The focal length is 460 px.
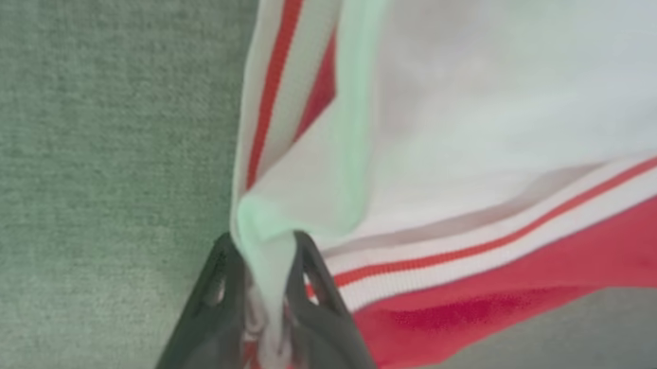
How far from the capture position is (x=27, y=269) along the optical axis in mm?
102

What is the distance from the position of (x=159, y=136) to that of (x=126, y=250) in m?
0.03

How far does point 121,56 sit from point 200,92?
0.02m

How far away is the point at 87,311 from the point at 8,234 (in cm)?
3.1

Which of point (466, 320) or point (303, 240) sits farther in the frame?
point (466, 320)

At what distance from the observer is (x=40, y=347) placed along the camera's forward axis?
117mm

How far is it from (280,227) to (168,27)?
44 millimetres

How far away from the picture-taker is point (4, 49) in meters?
0.08

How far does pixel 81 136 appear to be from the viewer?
0.293 feet

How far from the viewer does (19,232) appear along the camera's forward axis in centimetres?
9.6

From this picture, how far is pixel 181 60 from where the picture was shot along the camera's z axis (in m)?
0.09

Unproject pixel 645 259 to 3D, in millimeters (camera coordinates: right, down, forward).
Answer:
(95, 23, 148)

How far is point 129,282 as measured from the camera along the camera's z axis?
11.4cm

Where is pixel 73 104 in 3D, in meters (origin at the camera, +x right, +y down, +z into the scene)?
(-0.050, -0.016, 0.086)

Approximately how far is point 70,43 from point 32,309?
71mm

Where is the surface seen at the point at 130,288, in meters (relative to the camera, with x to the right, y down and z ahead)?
(-0.051, 0.027, 0.114)

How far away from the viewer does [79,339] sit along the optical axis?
0.12 m

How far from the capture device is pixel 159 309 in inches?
4.80
